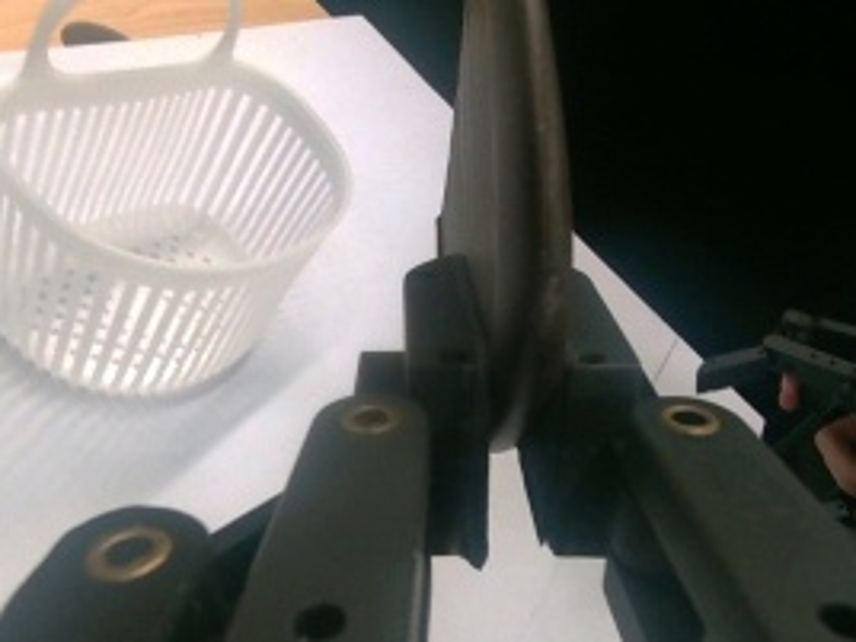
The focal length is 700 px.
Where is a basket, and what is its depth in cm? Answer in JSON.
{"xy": [161, 241], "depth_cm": 34.0}
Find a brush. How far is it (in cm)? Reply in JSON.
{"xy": [503, 225], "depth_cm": 8.5}
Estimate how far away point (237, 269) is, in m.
0.23
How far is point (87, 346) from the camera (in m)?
0.25
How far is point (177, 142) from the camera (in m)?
0.31
